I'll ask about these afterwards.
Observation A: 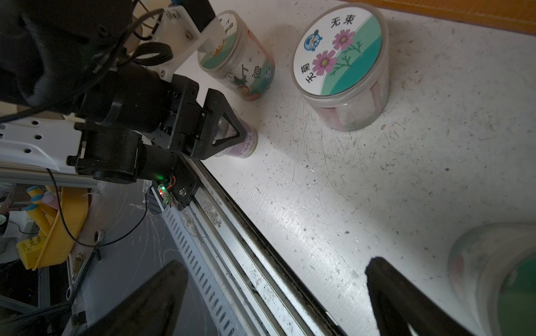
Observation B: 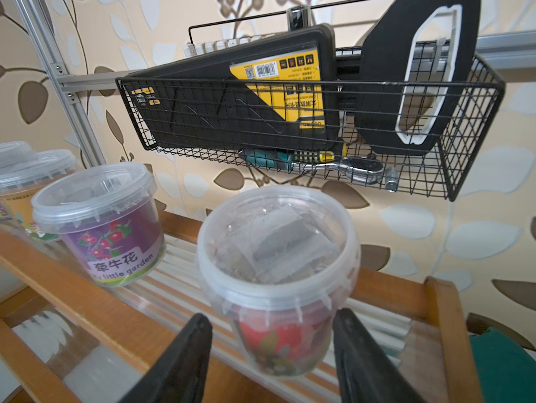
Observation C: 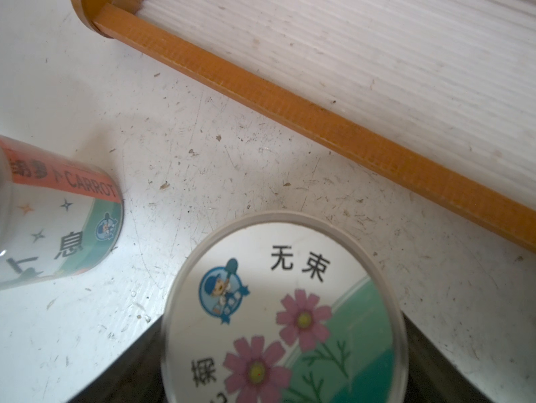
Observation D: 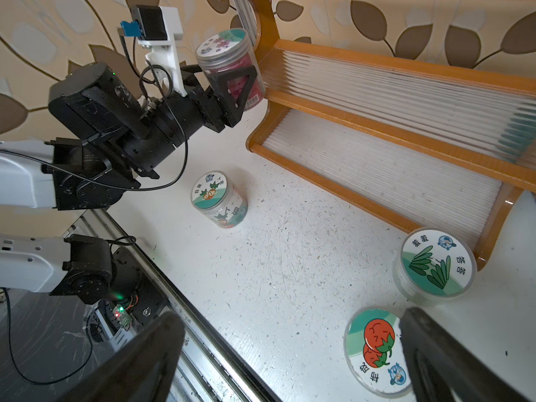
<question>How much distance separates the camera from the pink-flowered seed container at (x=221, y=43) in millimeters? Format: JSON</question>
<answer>{"result_mm": 341}</answer>
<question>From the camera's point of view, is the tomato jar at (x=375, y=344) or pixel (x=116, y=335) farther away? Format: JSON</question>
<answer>{"result": "pixel (x=116, y=335)"}</answer>
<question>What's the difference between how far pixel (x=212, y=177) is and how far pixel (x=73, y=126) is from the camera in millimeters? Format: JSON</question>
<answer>{"result_mm": 202}</answer>
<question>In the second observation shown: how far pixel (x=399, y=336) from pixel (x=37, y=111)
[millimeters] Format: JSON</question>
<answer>{"result_mm": 833}</answer>
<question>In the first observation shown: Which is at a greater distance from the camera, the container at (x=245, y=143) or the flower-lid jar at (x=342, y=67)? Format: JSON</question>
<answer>{"result": "container"}</answer>
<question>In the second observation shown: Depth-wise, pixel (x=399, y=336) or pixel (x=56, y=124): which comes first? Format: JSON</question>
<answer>{"result": "pixel (x=399, y=336)"}</answer>
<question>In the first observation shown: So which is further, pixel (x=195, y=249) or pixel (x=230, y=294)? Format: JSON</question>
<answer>{"result": "pixel (x=195, y=249)"}</answer>
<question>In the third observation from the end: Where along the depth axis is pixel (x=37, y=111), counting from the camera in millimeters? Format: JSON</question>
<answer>{"result_mm": 562}</answer>
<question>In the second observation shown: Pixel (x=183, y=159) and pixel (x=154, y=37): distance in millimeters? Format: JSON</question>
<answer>{"result_mm": 226}</answer>
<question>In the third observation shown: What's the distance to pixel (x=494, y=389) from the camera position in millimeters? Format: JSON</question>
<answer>{"result_mm": 138}</answer>
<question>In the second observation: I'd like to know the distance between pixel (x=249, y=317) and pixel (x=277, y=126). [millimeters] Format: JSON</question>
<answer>{"result_mm": 171}</answer>
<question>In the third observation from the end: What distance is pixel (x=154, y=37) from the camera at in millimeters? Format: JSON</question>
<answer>{"result_mm": 418}</answer>
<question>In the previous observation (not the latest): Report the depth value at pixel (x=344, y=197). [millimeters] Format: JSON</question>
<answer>{"result_mm": 162}</answer>
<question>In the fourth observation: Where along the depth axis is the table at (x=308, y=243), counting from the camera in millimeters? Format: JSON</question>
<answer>{"result_mm": 421}</answer>
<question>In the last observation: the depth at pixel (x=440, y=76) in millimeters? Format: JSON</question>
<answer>{"result_mm": 295}</answer>
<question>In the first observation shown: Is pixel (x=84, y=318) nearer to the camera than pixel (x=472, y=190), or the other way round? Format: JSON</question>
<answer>{"result": "pixel (x=472, y=190)"}</answer>
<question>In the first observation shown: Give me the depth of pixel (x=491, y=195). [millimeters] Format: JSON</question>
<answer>{"result_mm": 159}</answer>
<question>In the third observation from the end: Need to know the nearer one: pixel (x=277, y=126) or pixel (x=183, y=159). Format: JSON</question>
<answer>{"result": "pixel (x=277, y=126)"}</answer>
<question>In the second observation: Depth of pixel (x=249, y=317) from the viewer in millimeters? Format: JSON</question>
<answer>{"result_mm": 80}</answer>
